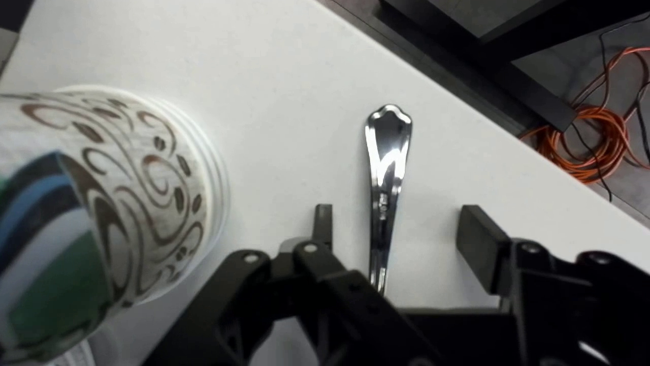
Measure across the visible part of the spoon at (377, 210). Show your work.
Physical span ≈ 7.6 cm
Endpoints: (369, 271), (391, 105)
Apparent span = √((391 − 369)² + (271 − 105)²) = 167 px
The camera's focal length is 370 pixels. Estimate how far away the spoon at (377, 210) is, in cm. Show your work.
Distance = focal length × physical span / apparent span = 370 × 7.6 / 167 = 16.8 cm
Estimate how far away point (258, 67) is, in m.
0.162
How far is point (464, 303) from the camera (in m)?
0.180
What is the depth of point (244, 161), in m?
0.168
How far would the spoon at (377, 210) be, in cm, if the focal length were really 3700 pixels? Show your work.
Distance = focal length × physical span / apparent span = 3700 × 7.6 / 167 = 168.4 cm
